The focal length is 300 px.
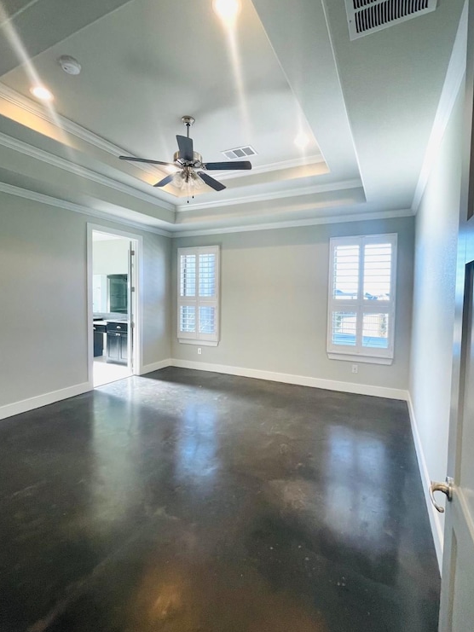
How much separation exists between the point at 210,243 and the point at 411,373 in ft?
12.6

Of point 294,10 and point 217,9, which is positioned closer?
point 294,10

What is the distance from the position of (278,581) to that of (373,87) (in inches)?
109

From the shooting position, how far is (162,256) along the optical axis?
18.8ft

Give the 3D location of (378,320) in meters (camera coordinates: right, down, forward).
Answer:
(2.03, 0.05, 4.19)

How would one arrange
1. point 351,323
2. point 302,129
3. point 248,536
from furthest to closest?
point 351,323 → point 302,129 → point 248,536

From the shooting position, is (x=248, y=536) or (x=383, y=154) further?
(x=383, y=154)

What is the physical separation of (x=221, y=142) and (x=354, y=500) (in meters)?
3.54

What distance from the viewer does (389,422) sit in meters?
3.42

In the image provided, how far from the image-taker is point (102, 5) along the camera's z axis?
133cm

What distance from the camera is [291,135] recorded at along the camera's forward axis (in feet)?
9.75

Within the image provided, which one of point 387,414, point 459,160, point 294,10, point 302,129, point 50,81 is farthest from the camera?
point 387,414

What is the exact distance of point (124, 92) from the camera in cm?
239

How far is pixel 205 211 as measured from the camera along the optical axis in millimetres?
4881

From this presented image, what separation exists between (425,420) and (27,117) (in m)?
4.27

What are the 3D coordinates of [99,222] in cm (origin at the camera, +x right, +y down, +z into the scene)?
(-206, -142, 447)

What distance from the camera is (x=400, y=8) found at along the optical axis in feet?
3.92

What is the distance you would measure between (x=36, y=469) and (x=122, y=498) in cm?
93

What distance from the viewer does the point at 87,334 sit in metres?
4.44

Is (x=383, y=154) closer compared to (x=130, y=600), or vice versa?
(x=130, y=600)

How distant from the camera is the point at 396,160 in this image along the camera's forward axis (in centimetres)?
257

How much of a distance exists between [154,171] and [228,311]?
2551mm

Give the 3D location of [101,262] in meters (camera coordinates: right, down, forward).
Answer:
(-3.38, -1.36, 7.45)
